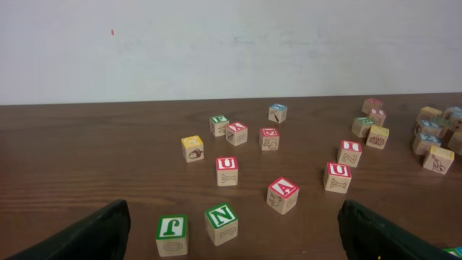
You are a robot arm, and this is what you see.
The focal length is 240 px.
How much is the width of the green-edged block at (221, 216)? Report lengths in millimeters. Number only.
27

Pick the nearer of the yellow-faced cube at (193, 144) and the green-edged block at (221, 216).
green-edged block

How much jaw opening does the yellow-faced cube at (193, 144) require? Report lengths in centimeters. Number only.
3.4

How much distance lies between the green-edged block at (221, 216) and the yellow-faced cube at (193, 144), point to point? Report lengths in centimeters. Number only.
15.4

